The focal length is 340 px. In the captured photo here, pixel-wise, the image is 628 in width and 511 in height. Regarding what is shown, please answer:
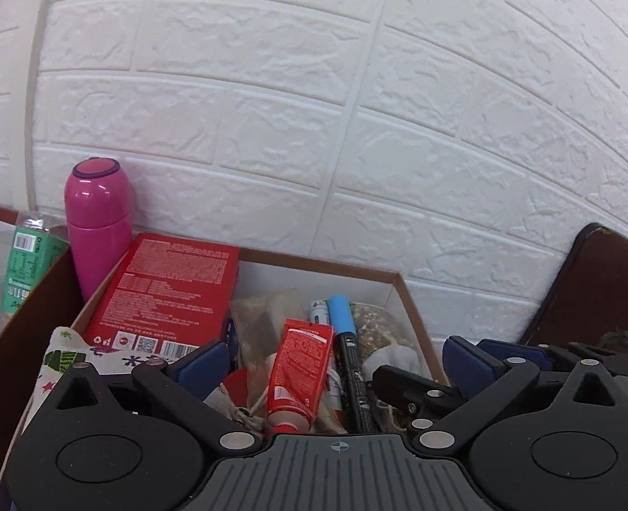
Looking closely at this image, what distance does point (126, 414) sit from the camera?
0.063 metres

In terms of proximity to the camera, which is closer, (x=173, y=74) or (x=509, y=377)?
(x=509, y=377)

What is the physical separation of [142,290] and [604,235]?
515 mm

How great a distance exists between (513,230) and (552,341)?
8.34 inches

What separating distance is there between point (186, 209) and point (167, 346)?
5.64 inches

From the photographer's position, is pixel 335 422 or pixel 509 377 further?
pixel 335 422

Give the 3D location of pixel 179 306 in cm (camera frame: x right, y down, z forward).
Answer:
(-9.9, 3.7, 23.5)

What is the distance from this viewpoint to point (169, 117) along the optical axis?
261mm

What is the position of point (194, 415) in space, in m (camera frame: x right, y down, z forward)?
(-0.028, 0.037, 0.069)

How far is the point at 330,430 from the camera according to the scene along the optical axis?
0.186 metres

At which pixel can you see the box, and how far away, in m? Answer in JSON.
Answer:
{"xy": [407, 298], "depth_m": 0.305}

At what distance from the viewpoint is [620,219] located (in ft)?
1.061

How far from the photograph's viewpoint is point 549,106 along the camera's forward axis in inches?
10.20

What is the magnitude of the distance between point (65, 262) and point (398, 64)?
34.0cm

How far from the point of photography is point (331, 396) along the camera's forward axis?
0.684ft

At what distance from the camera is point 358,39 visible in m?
0.236

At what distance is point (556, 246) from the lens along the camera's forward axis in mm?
341

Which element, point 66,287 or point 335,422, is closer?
point 335,422
